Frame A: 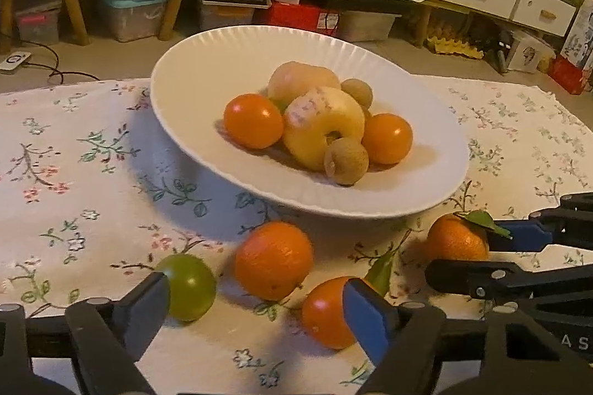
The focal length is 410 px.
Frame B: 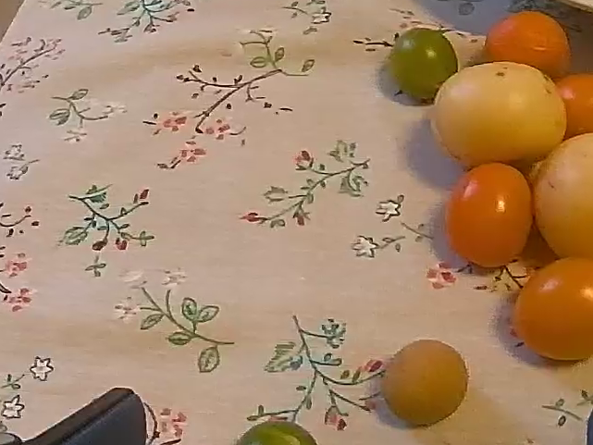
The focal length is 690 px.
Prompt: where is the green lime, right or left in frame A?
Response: left

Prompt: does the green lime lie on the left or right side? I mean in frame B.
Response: right

